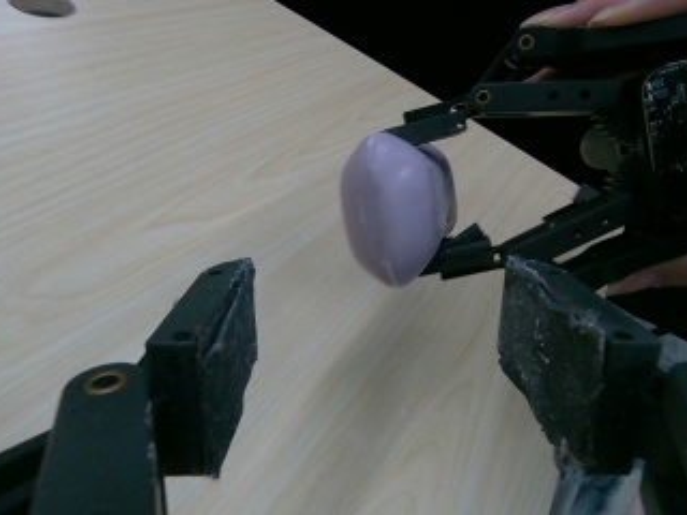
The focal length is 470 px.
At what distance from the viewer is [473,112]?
17.6 cm

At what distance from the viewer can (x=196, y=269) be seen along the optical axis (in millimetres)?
268

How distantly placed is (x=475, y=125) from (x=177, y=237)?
1.245ft

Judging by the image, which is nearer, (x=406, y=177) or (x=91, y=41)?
(x=406, y=177)

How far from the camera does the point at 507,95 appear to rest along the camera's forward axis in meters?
0.170

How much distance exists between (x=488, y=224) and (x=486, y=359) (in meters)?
0.144

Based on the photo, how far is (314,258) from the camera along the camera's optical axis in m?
0.303

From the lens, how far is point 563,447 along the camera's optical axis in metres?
0.078

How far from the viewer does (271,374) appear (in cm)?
23.8

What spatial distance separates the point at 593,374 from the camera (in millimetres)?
70

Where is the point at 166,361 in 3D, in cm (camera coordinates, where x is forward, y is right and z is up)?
(6.8, -2.6, -1.5)

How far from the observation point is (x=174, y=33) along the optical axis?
0.454 m

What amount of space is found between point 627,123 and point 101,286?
24.8 centimetres

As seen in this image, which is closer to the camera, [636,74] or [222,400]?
[222,400]

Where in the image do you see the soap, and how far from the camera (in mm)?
(398, 204), 157 mm

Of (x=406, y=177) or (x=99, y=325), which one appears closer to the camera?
(x=406, y=177)

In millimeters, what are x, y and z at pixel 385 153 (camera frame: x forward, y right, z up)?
(159, 14, 35)

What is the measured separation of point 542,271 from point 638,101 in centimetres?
10.9
